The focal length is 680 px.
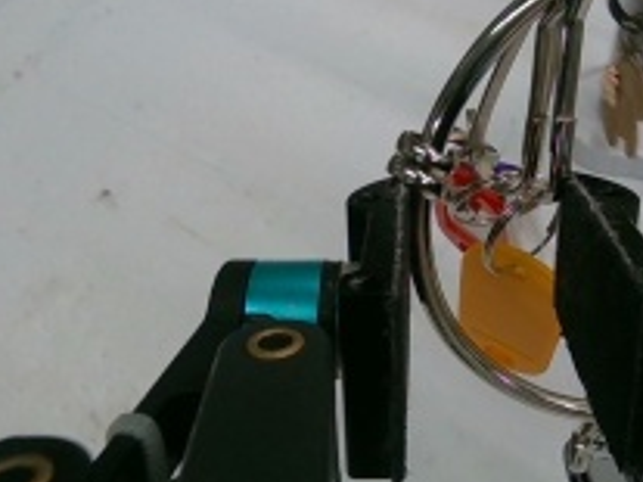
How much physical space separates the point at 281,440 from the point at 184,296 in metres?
0.269

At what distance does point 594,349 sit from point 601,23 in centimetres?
31.2

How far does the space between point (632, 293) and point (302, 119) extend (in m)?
0.296

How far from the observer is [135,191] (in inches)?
14.01

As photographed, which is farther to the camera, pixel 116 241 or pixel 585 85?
pixel 116 241

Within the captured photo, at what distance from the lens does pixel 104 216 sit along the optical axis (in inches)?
13.88

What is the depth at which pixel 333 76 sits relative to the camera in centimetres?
36.9

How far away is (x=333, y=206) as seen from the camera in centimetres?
32.8

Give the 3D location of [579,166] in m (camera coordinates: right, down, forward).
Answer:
(0.124, -0.036, 0.310)

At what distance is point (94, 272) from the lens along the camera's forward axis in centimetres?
33.7

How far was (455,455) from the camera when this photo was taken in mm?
262

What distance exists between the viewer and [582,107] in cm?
31.4

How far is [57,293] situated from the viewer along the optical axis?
1.100 feet

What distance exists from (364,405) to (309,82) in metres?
0.308

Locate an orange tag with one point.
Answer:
[510, 309]

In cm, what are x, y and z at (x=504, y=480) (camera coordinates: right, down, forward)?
(7.0, 9.1, 25.4)

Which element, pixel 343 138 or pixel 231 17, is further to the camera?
pixel 231 17
